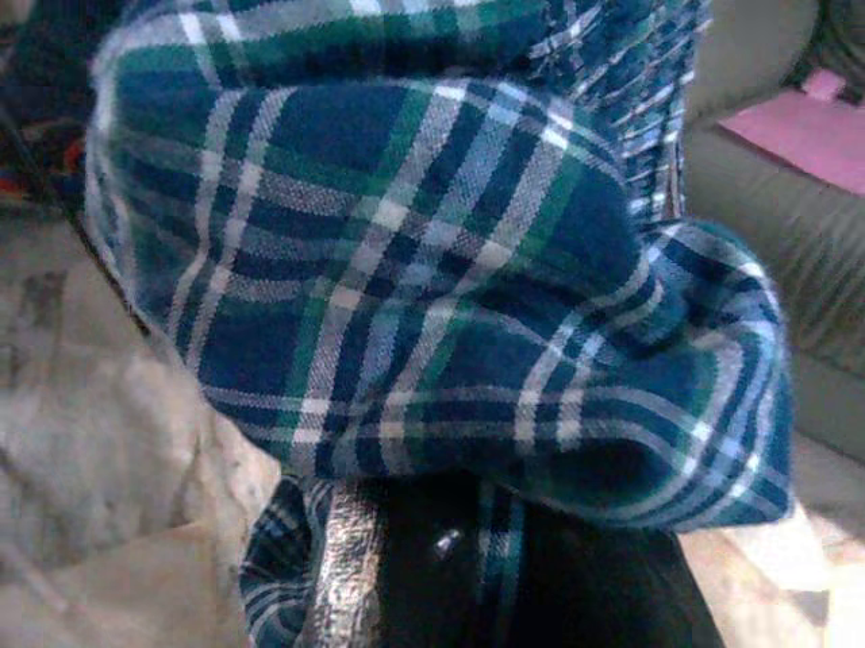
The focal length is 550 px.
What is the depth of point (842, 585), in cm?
77.2
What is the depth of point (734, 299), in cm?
6.4
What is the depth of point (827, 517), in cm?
83.2
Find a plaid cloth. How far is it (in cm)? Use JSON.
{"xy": [388, 216], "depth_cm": 5.6}
